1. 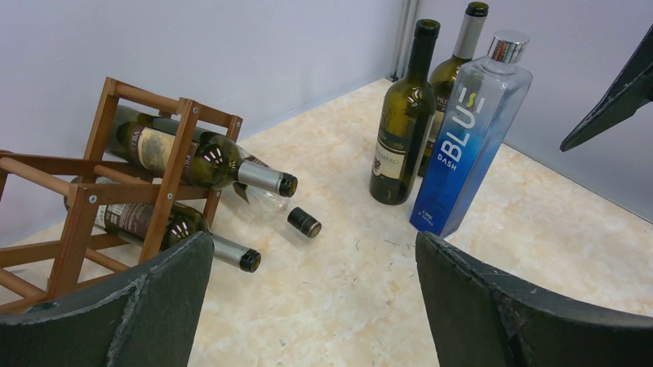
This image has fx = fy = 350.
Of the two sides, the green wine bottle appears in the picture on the left.
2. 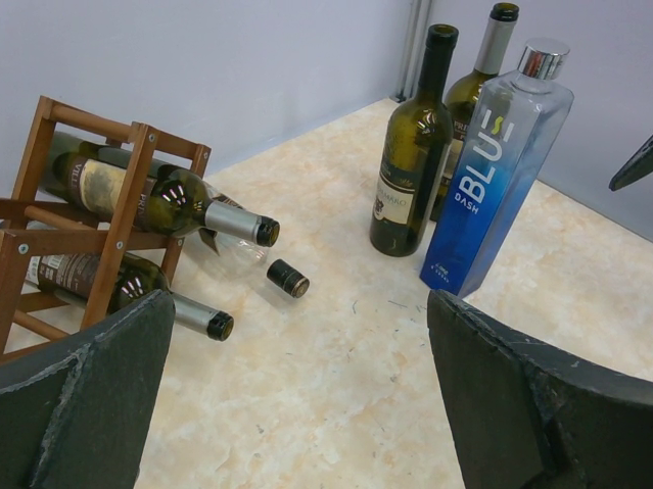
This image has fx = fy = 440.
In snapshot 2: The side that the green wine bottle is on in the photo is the left.
